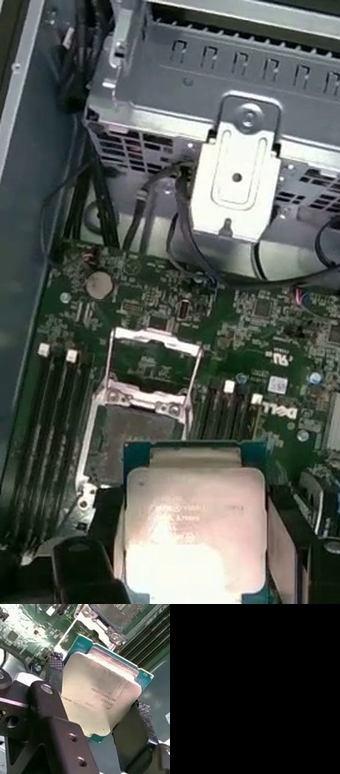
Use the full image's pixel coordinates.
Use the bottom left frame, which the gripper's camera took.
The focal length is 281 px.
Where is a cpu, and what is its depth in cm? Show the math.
Location: (98, 691)
Endpoints: (62, 670), (127, 710)
Span in pixels = √((127 - 62)² + (710 - 670)²) = 76 px
True span ≈ 4.2 cm
Depth = focal length × true span / span in pixels = 281 × 4.2 / 76 = 15.5 cm
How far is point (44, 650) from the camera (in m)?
0.364
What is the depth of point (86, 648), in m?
0.137
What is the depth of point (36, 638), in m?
0.355
